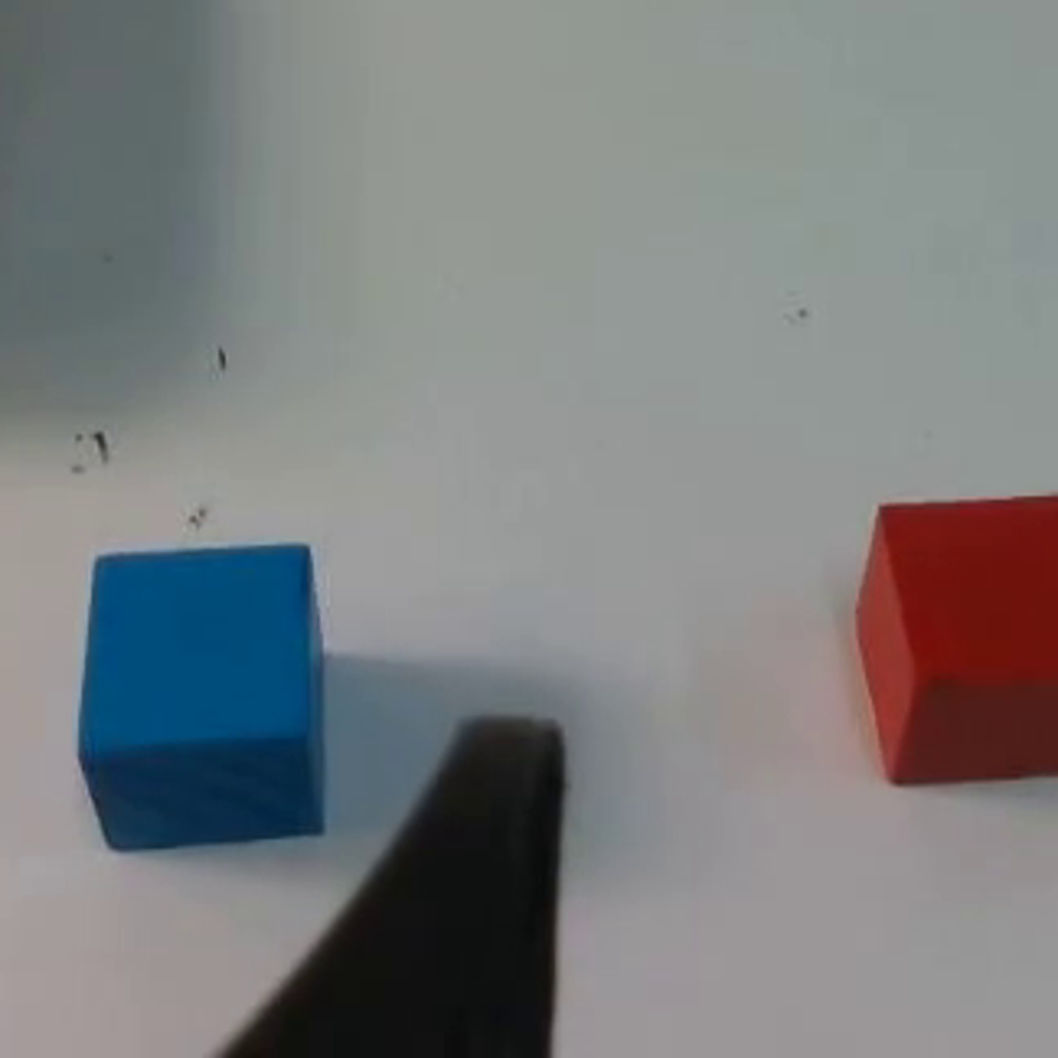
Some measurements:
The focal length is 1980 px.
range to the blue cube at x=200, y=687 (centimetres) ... 43.0
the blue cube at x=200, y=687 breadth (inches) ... 2.0
